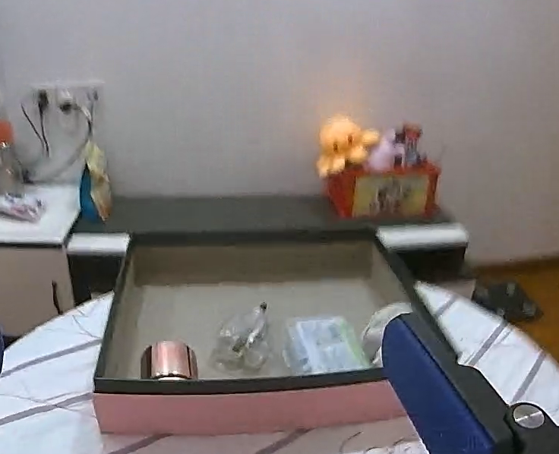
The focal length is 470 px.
Between the surface at (93, 25) and the surface at (168, 174), the lens is nearest to the surface at (93, 25).
The segment joining the surface at (384, 111) and the surface at (483, 331) has a length of 1.15 m.
The estimated depth of the surface at (20, 73) from the camera is 1.23 m.
distance from the surface at (52, 106) to the surface at (20, 73) is roughly 0.16 m
Measured from the camera, the surface at (483, 331) is 0.44 m away.
The surface at (168, 174) and the surface at (93, 25) sit about 0.53 m from each other.
The camera sees the surface at (52, 106) at a depth of 1.28 m.
Between the surface at (28, 263) and the surface at (384, 111), the one more in the foreground is the surface at (28, 263).
